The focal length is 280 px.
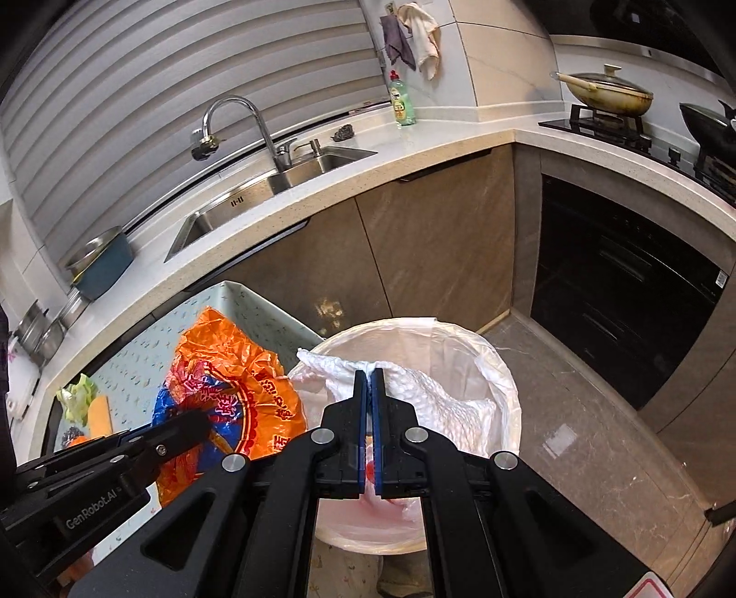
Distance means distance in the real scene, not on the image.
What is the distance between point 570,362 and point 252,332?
105.9 centimetres

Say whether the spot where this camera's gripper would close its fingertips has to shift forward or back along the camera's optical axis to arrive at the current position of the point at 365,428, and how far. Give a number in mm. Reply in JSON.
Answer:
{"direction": "back", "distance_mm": 43}

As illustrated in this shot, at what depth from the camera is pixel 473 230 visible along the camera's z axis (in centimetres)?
75.4

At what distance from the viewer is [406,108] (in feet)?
2.683

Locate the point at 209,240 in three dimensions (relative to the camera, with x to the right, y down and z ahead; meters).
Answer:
(-0.327, -0.142, 0.505)

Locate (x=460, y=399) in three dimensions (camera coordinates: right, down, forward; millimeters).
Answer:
(112, 110, 329)

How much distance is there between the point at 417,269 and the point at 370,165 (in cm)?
30.8

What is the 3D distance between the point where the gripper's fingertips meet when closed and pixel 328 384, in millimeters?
23

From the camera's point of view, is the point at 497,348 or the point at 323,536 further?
the point at 497,348

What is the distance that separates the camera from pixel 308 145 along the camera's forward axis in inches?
34.48

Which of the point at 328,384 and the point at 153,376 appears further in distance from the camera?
the point at 153,376

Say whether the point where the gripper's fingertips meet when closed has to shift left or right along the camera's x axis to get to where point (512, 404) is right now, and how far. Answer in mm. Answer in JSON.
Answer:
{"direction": "right", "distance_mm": 121}

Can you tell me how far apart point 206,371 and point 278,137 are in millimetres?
1062

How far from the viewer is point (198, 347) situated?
14.3 centimetres

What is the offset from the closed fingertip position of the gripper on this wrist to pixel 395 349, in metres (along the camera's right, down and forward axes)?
(0.031, 0.013, 0.220)

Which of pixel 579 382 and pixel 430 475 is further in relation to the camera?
pixel 579 382

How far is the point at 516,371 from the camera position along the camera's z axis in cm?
95.5

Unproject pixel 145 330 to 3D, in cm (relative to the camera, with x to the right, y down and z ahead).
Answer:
(-48.3, 4.6, 47.3)

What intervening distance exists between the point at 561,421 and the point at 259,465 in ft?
3.384

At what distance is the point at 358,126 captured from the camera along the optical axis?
0.956m

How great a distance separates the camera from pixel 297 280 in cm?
60.7

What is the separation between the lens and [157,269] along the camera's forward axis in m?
0.518

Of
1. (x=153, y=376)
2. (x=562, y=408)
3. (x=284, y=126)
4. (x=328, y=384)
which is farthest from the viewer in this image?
(x=284, y=126)

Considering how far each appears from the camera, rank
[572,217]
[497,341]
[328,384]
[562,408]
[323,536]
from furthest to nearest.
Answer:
[497,341], [562,408], [572,217], [323,536], [328,384]

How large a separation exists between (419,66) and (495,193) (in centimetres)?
54.7

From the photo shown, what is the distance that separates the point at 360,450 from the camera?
0.250 ft

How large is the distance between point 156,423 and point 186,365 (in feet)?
0.124
